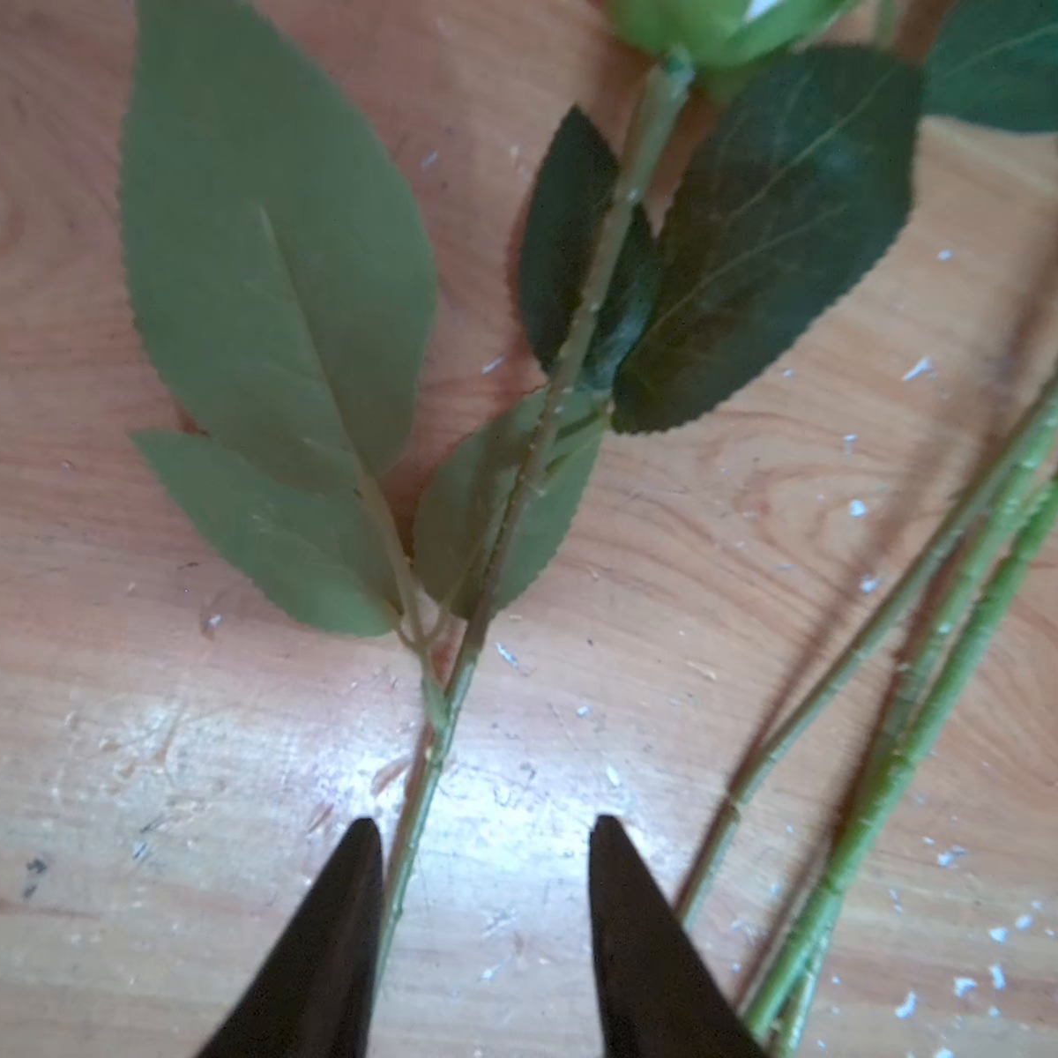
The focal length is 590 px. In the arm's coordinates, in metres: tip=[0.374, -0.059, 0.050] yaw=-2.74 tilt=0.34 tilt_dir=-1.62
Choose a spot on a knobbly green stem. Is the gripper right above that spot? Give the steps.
Knobbly green stem: pixel (669, 78)
Where the gripper would land: (448, 727)
Gap right in the picture ≈ 0.040 m
Gap up in the picture ≈ 0.119 m
Picture right, in the arm's axes = (cos(yaw), sin(yaw)) = (cos(-2.74), sin(-2.74)) = (-0.920, -0.391)
Picture up, in the arm's axes = (-sin(yaw), cos(yaw)) = (0.391, -0.920)
Move = gap right × picture right + gap up × picture up = 0.040 × (-0.920, -0.391) + 0.119 × (0.391, -0.920) = (0.010, -0.125) m
New position = tip + move = (0.374, -0.059) + (0.010, -0.125) = (0.384, -0.184) m
Distance to move = √(0.010² + (-0.125)²) = 0.125 m
Lined up (within 0.02 m)? 0.125 ≥ 0.02, so no
